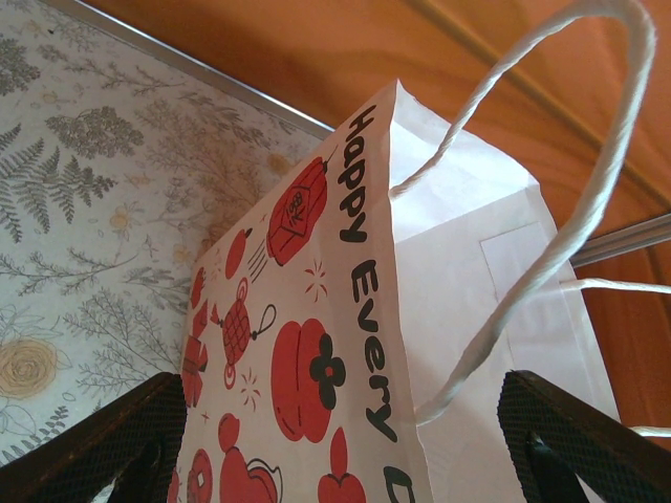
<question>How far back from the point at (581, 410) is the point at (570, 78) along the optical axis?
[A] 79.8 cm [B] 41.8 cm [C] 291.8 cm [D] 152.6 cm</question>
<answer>B</answer>
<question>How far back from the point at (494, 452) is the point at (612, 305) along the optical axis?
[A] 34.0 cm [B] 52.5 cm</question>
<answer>B</answer>
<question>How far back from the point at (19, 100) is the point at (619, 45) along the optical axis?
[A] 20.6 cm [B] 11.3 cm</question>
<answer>B</answer>
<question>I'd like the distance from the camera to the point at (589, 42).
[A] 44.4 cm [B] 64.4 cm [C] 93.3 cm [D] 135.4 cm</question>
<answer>A</answer>
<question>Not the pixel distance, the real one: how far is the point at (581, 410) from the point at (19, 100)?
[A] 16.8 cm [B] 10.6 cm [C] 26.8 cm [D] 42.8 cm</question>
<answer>D</answer>
